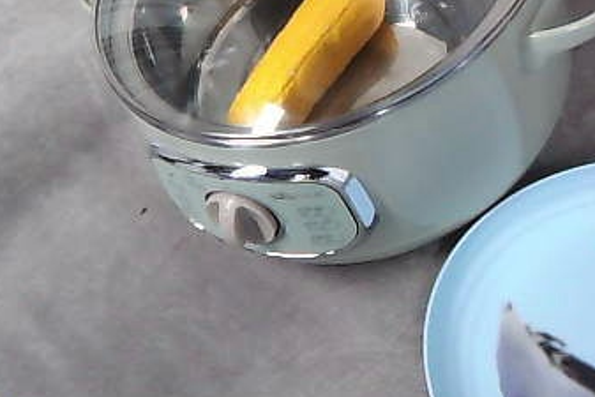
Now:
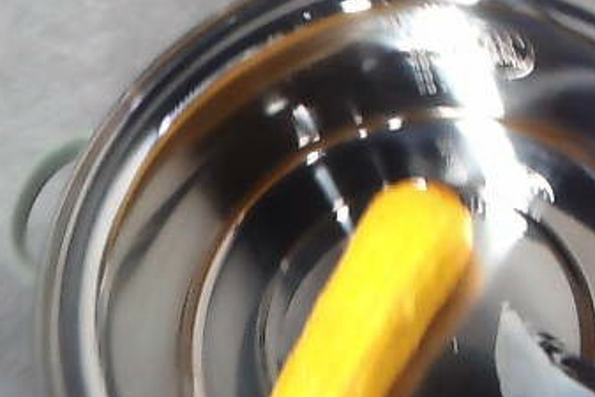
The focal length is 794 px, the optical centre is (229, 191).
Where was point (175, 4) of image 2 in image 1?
out of view
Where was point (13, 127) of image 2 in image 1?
out of view
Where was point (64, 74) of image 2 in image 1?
out of view
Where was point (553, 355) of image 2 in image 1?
on the gripper
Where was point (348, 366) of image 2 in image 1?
[294, 62]
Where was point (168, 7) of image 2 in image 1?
out of view
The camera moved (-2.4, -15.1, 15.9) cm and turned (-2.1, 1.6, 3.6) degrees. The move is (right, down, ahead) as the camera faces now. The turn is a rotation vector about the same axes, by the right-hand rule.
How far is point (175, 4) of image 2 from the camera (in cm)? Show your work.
In image 1: out of view, so can't triangulate
Depth by eye ≈ 53.0 cm
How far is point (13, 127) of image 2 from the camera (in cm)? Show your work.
In image 1: out of view, so can't triangulate
Depth by eye ≈ 53.0 cm
